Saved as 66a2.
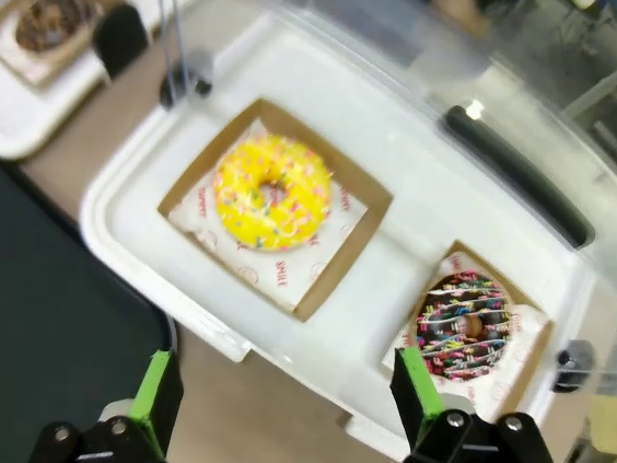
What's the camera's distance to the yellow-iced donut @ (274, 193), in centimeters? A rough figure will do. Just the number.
30

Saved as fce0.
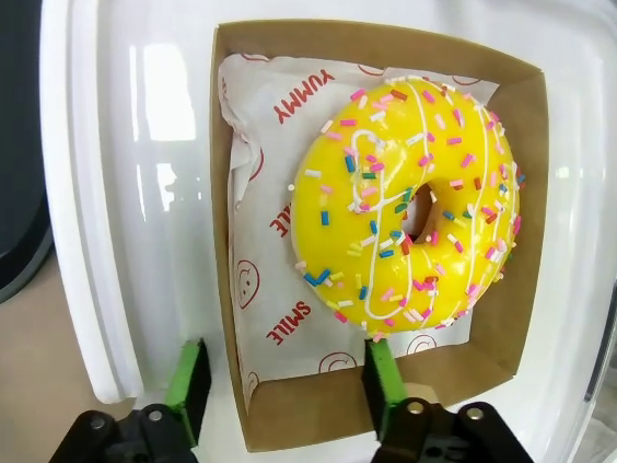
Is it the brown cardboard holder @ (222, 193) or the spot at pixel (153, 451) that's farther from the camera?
brown cardboard holder @ (222, 193)

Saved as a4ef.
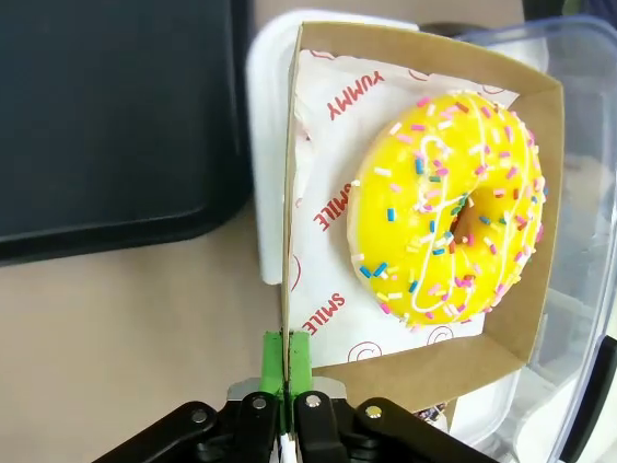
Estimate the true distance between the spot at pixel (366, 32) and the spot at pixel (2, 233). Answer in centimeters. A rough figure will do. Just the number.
25

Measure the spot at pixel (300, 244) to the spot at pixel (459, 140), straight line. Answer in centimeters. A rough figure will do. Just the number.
7

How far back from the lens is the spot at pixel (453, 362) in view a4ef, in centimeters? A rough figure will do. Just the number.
17

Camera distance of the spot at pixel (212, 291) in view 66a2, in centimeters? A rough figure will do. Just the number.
30

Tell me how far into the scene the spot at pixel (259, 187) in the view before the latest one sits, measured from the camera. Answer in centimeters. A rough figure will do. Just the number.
14

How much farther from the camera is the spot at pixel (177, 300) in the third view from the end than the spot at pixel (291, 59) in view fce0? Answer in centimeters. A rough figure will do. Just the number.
15

